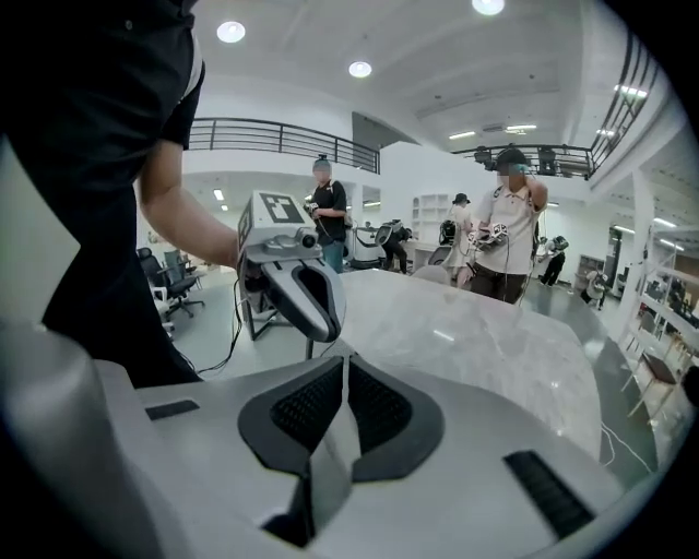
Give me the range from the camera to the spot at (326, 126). 138.8 inches
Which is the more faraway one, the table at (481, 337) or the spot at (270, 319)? the spot at (270, 319)
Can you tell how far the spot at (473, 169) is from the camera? 102.6 inches
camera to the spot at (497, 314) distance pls 19.5 inches
